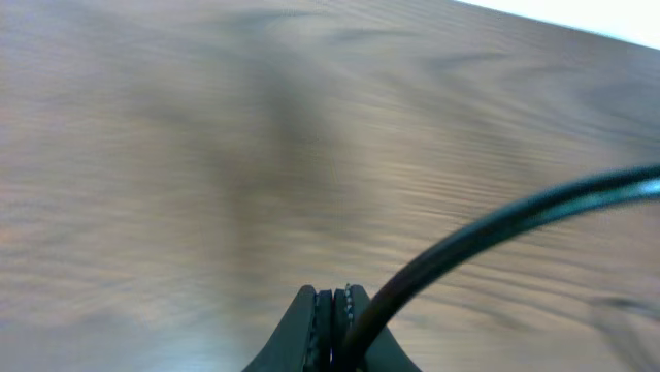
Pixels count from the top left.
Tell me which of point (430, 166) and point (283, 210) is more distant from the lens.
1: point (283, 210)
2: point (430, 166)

2

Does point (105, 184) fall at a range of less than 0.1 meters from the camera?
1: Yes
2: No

2

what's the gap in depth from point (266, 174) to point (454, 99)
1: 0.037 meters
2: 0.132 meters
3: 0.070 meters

3

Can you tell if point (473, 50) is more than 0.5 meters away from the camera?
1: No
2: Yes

1

